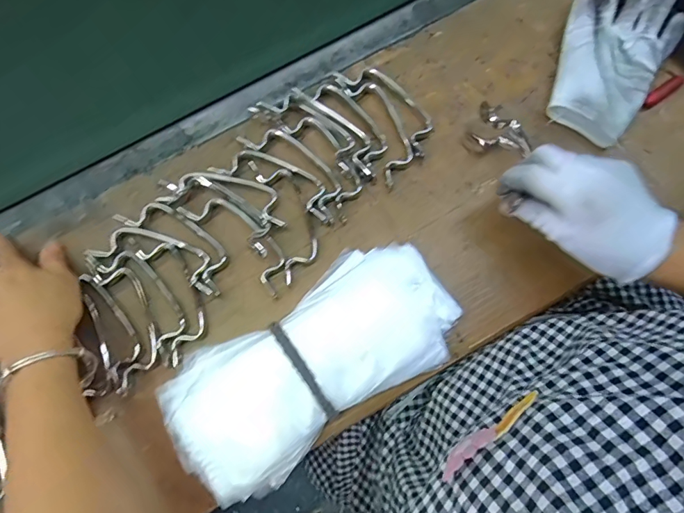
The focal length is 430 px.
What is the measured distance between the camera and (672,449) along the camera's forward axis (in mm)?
187

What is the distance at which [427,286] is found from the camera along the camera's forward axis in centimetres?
39.5

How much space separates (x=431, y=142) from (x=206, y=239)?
246mm

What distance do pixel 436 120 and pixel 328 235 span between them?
0.540 feet

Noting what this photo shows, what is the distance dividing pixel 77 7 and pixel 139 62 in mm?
73

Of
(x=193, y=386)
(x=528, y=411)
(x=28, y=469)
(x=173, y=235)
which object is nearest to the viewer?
(x=528, y=411)

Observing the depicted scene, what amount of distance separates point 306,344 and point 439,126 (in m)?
0.26

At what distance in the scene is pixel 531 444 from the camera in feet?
0.70

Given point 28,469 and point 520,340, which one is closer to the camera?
point 28,469

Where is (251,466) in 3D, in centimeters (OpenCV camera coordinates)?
(-7.4, 17.1, 34.8)

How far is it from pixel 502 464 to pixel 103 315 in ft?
1.19

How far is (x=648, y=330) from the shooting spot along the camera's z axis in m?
0.28

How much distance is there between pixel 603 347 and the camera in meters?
0.26

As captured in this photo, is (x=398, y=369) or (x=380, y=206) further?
(x=380, y=206)

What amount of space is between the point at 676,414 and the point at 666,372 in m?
0.04

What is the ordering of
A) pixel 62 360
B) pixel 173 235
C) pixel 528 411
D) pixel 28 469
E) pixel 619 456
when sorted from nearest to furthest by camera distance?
pixel 619 456 < pixel 528 411 < pixel 28 469 < pixel 62 360 < pixel 173 235

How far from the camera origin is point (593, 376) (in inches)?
9.65

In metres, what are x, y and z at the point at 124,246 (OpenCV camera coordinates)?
(-0.209, -0.010, 0.412)

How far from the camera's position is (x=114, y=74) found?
0.48 meters

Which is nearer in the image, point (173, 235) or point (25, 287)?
point (25, 287)

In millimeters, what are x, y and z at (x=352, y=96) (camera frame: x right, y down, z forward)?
(10, -165, 442)

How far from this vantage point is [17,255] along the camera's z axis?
1.326ft

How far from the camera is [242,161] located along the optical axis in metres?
0.43
